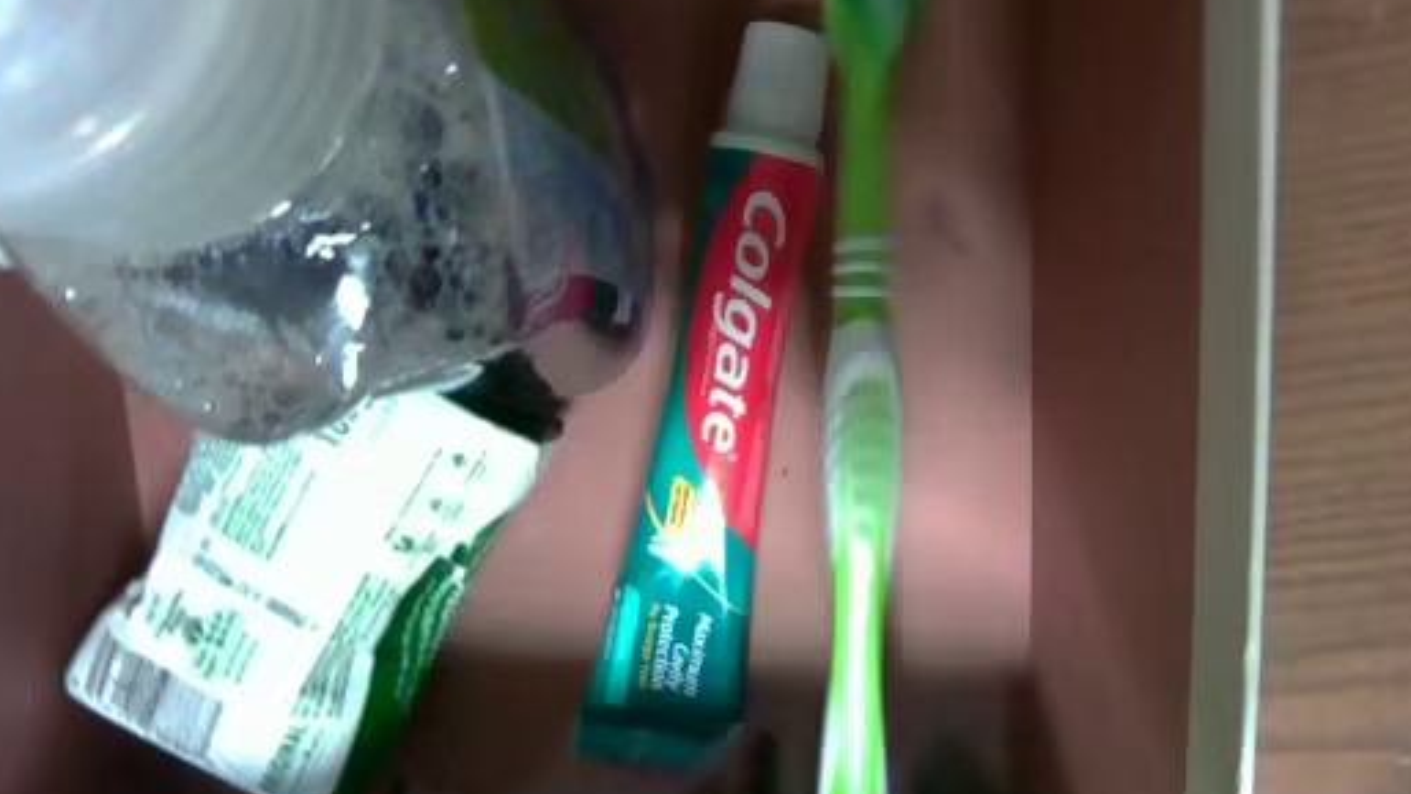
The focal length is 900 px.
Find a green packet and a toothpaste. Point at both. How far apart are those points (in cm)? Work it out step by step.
Green packet: at (251, 660), depth: about 15.4 cm
Toothpaste: at (660, 721), depth: about 17.9 cm
Gap across the image: about 6.9 cm
Depth gap = 17.9 - 15.4 = 2.5 cm
Distance = sqrt(gap across the image^2 + depth gap^2) = sqrt(6.9^2 + 2.5^2) = 7.3 cm
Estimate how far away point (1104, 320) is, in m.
0.138
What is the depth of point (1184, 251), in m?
0.106
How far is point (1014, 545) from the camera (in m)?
0.189
